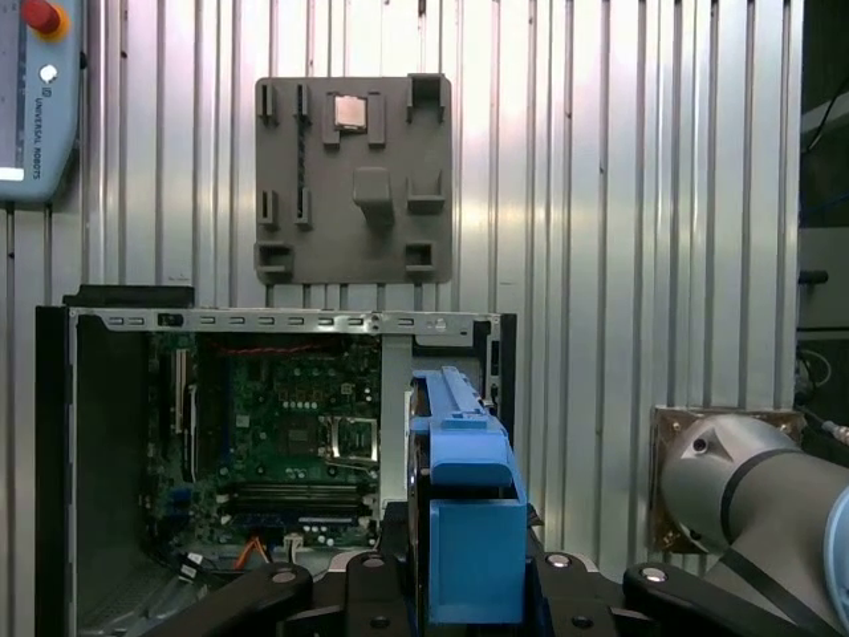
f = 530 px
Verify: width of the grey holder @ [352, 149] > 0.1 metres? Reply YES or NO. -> YES.
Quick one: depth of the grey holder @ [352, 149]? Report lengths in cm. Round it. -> 56 centimetres.
